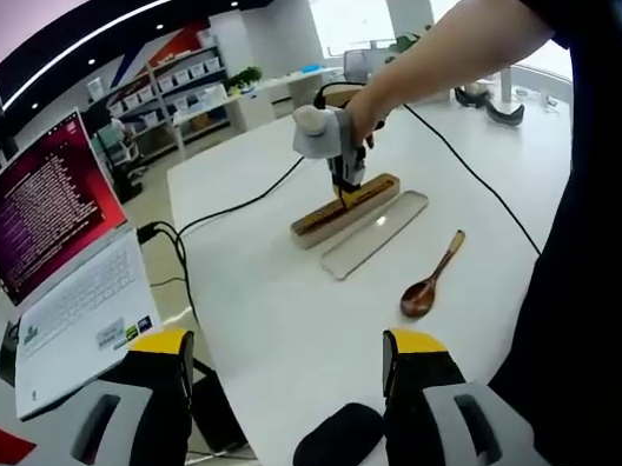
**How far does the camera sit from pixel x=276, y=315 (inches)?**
12.8 in

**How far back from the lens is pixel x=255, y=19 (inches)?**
156.0 in

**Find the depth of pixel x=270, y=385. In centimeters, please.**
25.0 cm

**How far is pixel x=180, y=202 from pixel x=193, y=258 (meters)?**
0.285 m

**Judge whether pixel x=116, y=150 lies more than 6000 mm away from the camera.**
nope

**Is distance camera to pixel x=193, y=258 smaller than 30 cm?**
nope

